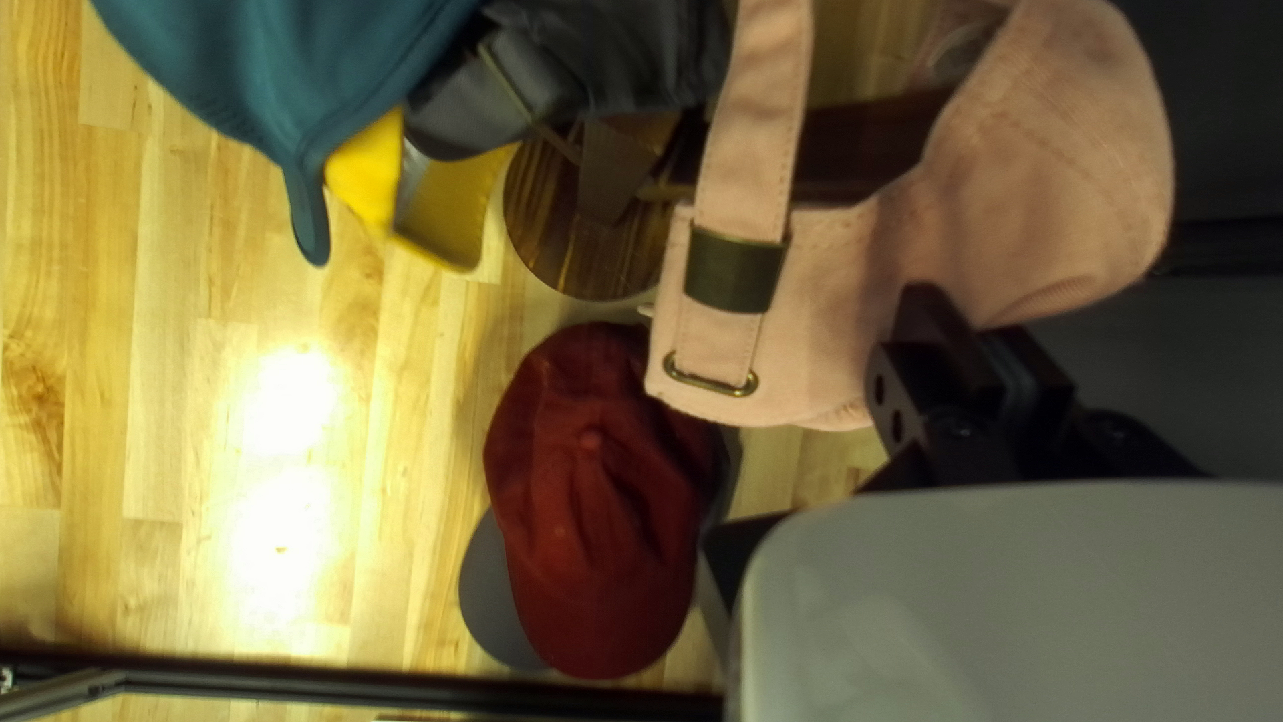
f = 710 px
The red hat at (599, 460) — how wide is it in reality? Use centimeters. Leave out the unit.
15.9
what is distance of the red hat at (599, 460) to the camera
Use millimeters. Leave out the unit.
467
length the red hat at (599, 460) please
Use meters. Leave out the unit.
0.274
